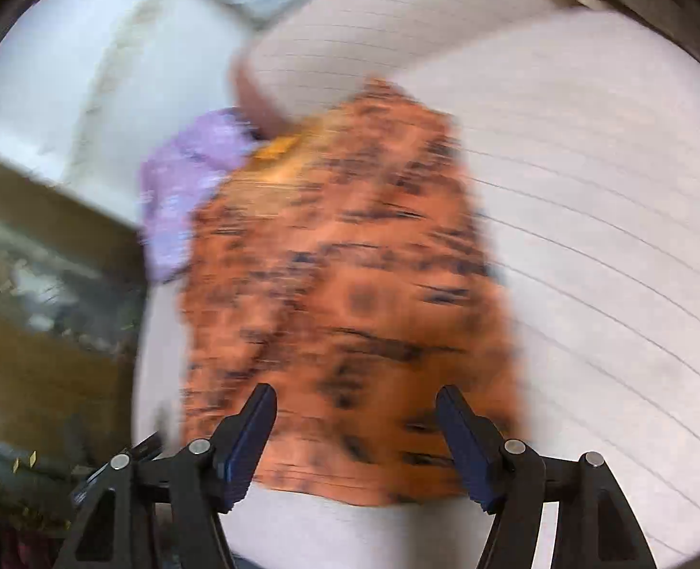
distance pixel 430,148 and pixel 515,227
Use inches.
=> Roughly 4.6 inches.
Need the closer of pixel 179,431 and pixel 336,58 to the camera.
=> Pixel 179,431.
What's farther from the viewpoint: pixel 430,148 or pixel 515,227?
=> Pixel 430,148.
